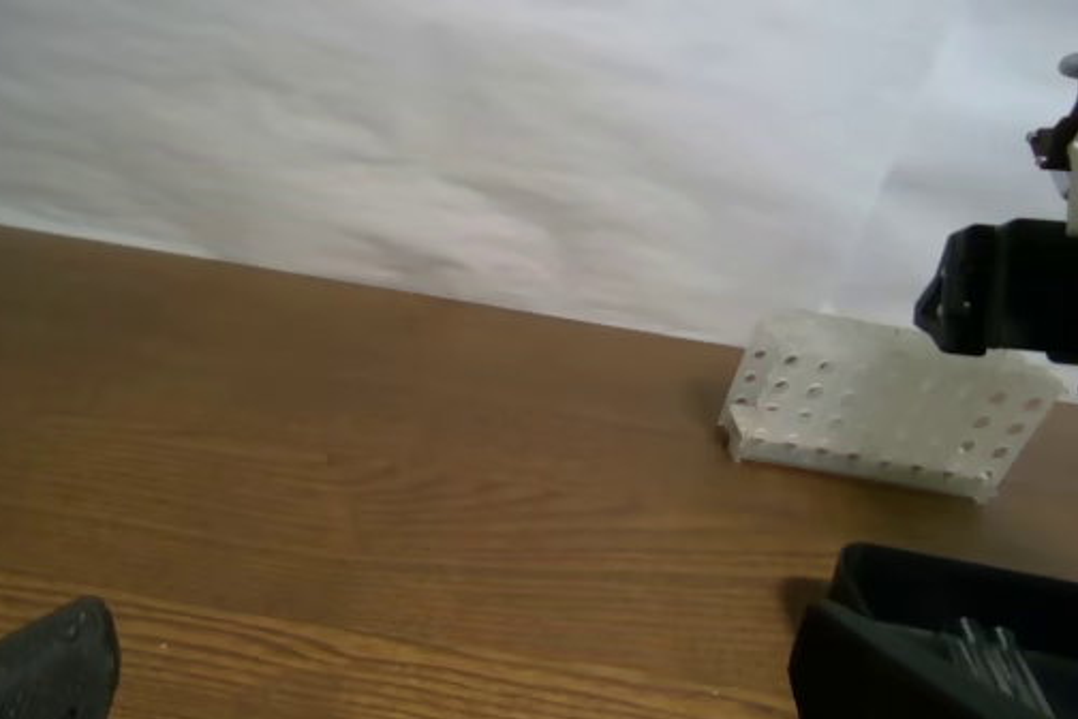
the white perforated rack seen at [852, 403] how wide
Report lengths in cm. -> 10.1 cm.
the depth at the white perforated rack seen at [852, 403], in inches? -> 17.7 in.
